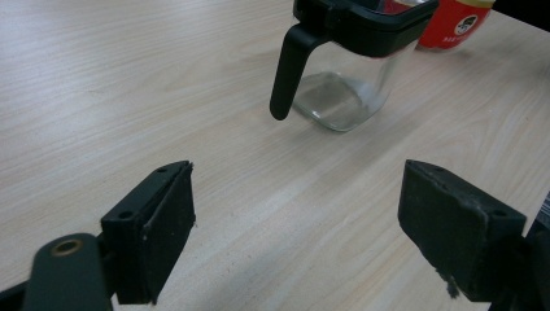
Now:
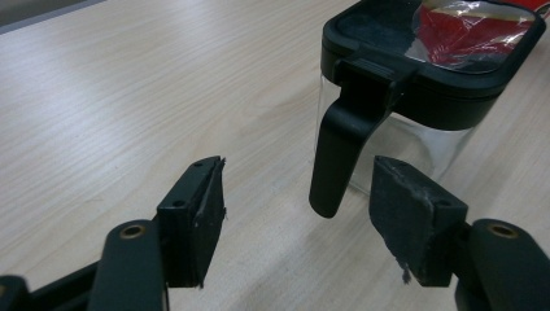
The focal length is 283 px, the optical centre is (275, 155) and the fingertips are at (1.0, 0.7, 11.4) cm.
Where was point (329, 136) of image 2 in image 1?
[287, 47]
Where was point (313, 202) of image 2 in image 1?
[271, 108]
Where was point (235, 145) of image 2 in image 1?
[218, 75]
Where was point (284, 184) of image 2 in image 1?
[252, 105]
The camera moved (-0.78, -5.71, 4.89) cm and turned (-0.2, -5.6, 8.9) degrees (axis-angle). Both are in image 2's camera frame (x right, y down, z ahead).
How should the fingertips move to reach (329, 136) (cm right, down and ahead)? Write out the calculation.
Match in image 1: (287, 47)
Lens distortion: small
Without the rotation = (287, 47) rotated by (0.2, 5.6, -8.9) degrees = (298, 42)
Parallax in y = 42 - 136 = -94 px
Pixels from centre = 42 - 155 = -113 px
Depth = (focal length × move down - pixels from centre × move ahead) / parallax = (283 × (-5.71) - (-113) × 4.89) / (-94) = (-1615.93 - (-552.57)) / (-94) = -1063.36 / (-94) = 11.3 cm
Right of the camera = (x - centre x) × depth / focal length = (329 - 275) × 11.3 / 283 = 2.2 cm
Down from the camera = (y - centre y) × depth / focal length = (136 - 155) × 11.3 / 283 = -0.8 cm
Offset = (right, down, depth) - fingertips = (2.2, -0.8, 11.3) - (1.0, 0.7, 11.4) = (1.2, -1.5, -0.1) cm
Would closing now pinch that exact spot? maybe
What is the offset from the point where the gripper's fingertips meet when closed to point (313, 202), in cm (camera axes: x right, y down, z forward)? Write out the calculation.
Match in image 1: (271, 108)
Lens distortion: small
Without the rotation = (271, 108) rotated by (0.2, 5.6, -8.9) degrees = (291, 106)
Parallax in y = 106 - 202 = -96 px
Pixels from centre = 106 - 155 = -49 px
Depth = (focal length × move down - pixels from centre × move ahead) / parallax = (283 × (-5.71) - (-49) × 4.89) / (-96) = (-1615.93 - (-239.61)) / (-96) = -1376.32 / (-96) = 14.3 cm
Right of the camera = (x - centre x) × depth / focal length = (313 - 275) × 14.3 / 283 = 1.9 cm
Down from the camera = (y - centre y) × depth / focal length = (202 - 155) × 14.3 / 283 = 2.4 cm
Offset = (right, down, depth) - fingertips = (1.9, 2.4, 14.3) - (1.0, 0.7, 11.4) = (0.9, 1.7, 2.9) cm
Would closing now pinch that exact spot? no
